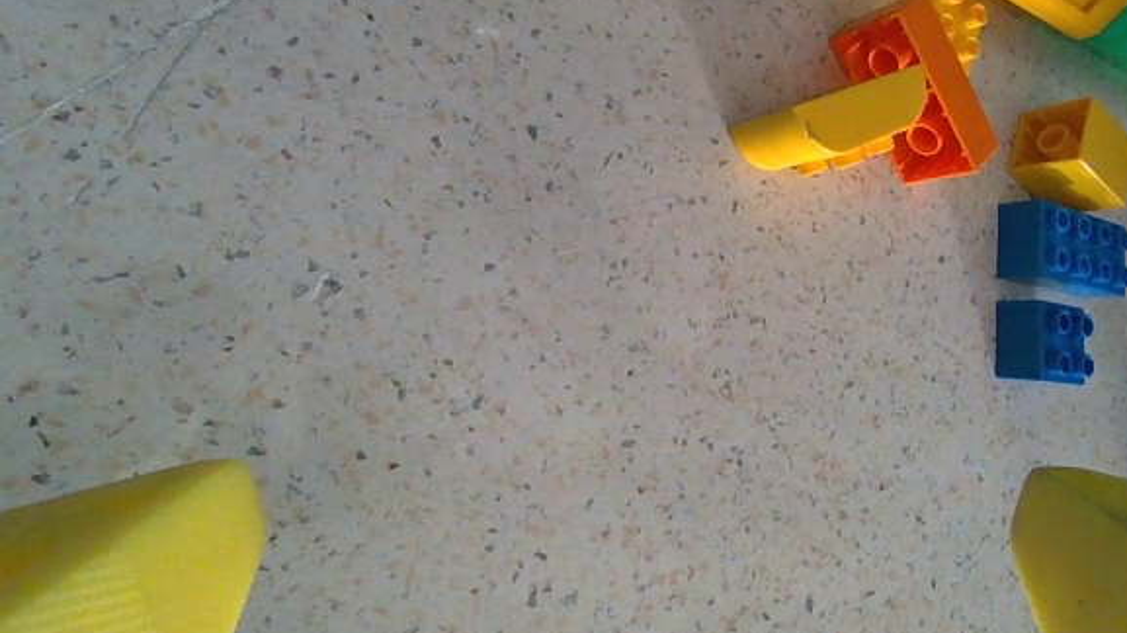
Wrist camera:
Does the blue lego at x=1051, y=245 stretch wider than 2 in?
=> no
what depth is the blue lego at x=1051, y=245 at
Roughly is fine.
=> ~12 in
Quick one: depth of the orange lego at x=930, y=30? Roughly is fine.
=> ~10 in
